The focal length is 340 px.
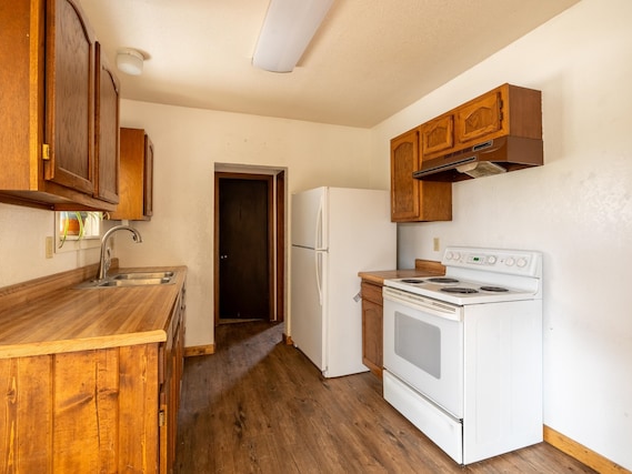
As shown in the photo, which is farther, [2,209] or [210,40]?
[210,40]

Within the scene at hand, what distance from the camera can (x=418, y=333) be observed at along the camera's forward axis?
2142mm

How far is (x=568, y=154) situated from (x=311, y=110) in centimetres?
226

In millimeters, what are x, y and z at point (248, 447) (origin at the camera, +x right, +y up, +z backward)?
(-392, -1220, -1961)

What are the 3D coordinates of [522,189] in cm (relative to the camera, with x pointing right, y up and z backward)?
(132, 30, -218)

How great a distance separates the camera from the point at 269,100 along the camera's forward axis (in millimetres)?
3168

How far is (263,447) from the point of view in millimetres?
1964

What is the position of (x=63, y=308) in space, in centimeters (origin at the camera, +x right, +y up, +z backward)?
(-109, -31, -146)

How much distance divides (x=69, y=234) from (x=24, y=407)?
1.44 meters

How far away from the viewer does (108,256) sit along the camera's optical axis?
107 inches

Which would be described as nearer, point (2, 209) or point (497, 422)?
point (2, 209)

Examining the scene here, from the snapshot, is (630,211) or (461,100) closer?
(630,211)

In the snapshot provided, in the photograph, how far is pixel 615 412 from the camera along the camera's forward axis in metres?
1.70

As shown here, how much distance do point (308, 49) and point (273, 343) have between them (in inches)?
114

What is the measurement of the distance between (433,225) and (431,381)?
4.69 feet

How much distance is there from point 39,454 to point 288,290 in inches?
111

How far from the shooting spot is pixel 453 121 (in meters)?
2.31

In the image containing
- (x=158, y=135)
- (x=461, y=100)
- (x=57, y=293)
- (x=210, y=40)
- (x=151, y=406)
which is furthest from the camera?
(x=158, y=135)

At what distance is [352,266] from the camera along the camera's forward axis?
2987 millimetres

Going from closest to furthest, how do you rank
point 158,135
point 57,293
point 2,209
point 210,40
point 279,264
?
1. point 2,209
2. point 57,293
3. point 210,40
4. point 158,135
5. point 279,264

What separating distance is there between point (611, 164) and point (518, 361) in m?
1.14

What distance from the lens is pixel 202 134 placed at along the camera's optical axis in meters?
3.42

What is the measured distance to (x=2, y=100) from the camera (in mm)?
928
